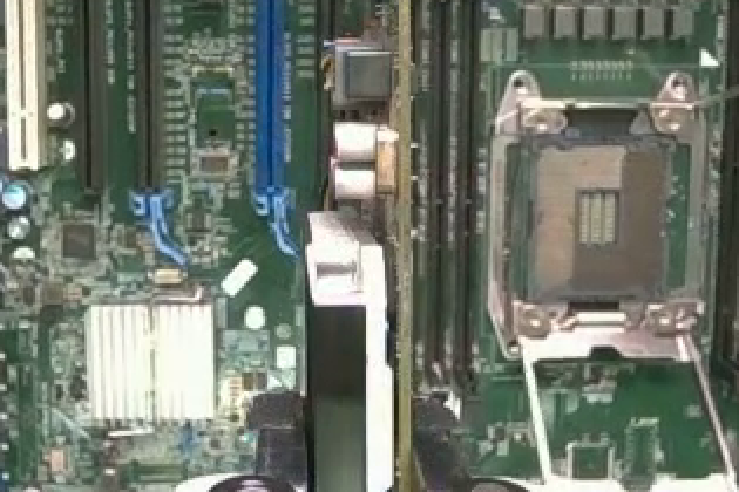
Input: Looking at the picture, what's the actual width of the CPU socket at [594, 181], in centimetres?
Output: About 7.7 centimetres.
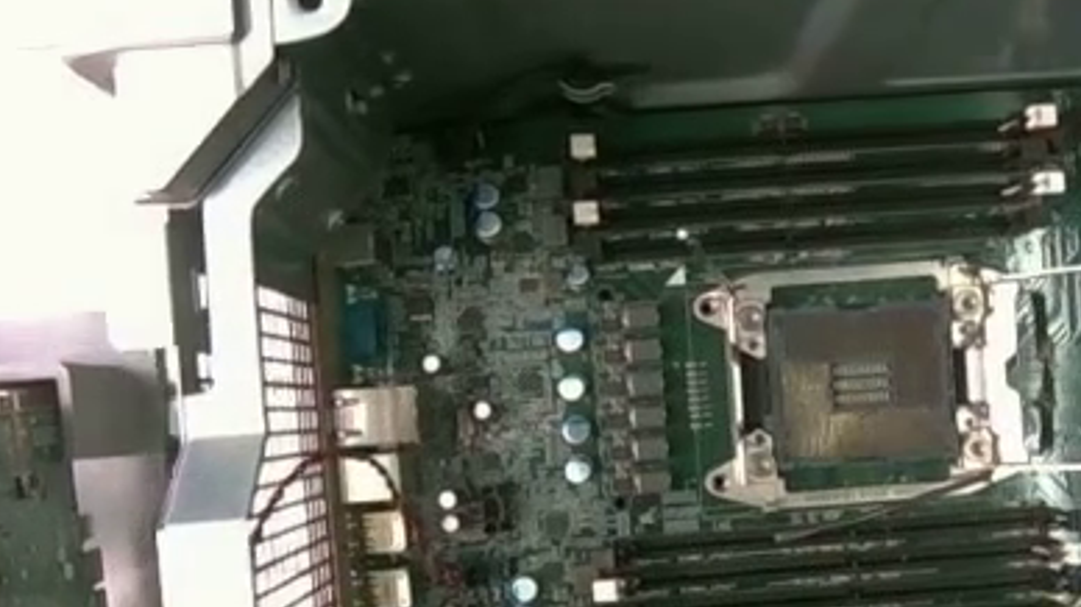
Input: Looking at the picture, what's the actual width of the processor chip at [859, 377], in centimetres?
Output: About 5.7 centimetres.
